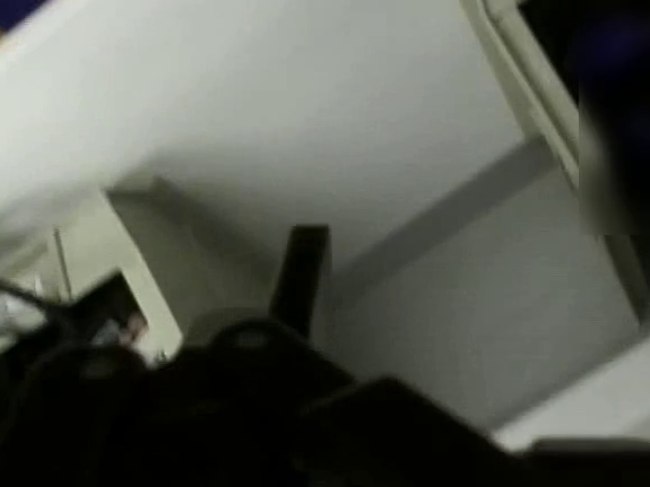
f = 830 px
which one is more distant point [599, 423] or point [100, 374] point [599, 423]
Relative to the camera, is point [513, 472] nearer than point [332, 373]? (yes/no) yes
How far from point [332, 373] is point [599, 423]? 17.1 centimeters
